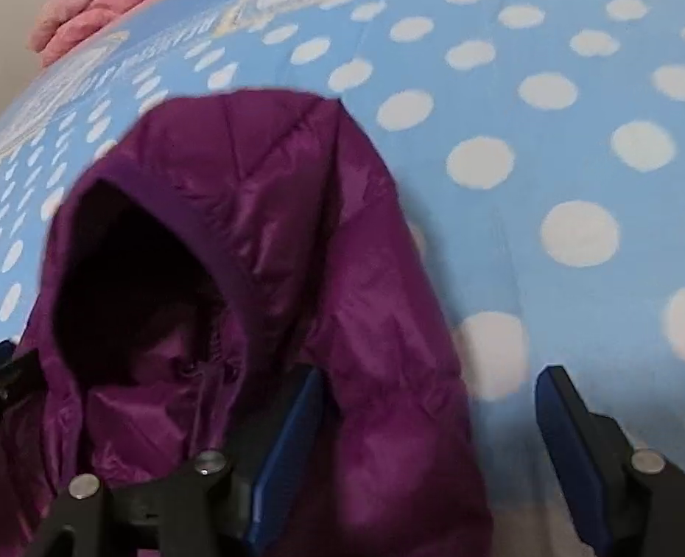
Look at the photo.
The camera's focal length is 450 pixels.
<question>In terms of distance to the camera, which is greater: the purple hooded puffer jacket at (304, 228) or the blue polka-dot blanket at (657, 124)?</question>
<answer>blue polka-dot blanket</answer>
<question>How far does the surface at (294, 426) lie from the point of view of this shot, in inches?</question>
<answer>3.7</answer>
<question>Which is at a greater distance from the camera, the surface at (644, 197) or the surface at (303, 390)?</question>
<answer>surface at (644, 197)</answer>
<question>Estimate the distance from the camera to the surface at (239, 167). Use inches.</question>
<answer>5.0</answer>
